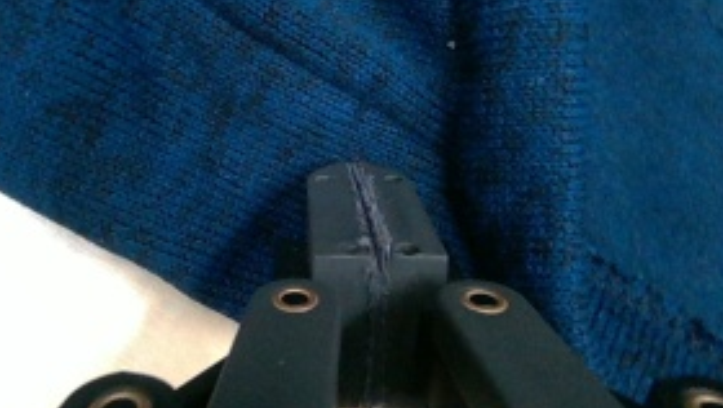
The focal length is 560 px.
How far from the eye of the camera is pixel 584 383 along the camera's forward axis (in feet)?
0.199

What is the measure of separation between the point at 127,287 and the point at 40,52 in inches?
1.84

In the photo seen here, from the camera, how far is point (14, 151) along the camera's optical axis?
0.080 meters

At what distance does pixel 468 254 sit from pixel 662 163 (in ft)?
0.150

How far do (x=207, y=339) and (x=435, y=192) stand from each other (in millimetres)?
47

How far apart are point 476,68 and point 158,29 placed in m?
0.054

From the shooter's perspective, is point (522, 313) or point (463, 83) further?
point (463, 83)

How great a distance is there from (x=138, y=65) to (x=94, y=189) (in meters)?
0.021

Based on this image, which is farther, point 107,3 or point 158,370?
point 158,370

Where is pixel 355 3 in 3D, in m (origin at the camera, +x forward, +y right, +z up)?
(0.096, -0.001, 0.035)

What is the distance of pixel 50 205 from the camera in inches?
3.30

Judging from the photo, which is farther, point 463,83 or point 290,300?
point 463,83

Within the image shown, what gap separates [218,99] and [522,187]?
0.052 m

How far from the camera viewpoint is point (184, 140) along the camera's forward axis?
0.088 m

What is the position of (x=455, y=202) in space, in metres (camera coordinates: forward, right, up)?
(0.101, 0.016, 0.000)

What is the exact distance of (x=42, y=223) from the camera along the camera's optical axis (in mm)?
102

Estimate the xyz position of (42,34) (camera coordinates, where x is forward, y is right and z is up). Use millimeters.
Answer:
(82, -50, 26)

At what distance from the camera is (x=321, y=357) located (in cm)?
6.2

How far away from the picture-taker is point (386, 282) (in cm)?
7.7

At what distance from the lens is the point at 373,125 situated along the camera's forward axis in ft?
0.320

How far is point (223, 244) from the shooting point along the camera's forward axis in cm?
8.9
